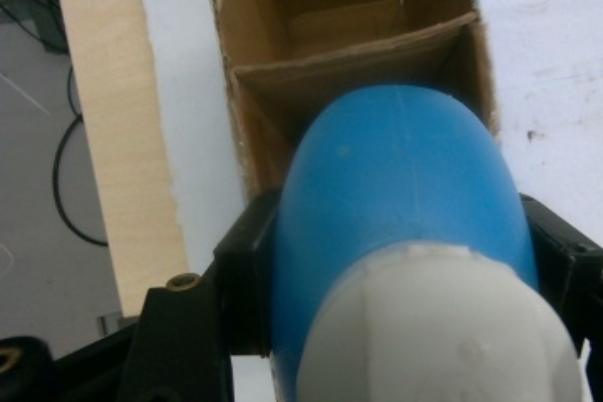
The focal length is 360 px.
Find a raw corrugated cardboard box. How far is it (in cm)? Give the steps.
Pixel: (416, 32)
Edges: (230, 99), (487, 57)
Size in the image = √((487 − 230)² + (99 − 57)²) = 260 px
Physical size ≈ 9.8 cm
Distance = focal length × physical size ÷ size in the image = 360 × 9.8 ÷ 260 = 13.6 cm
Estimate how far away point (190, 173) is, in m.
0.310
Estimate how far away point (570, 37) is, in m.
0.290
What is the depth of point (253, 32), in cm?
17.9
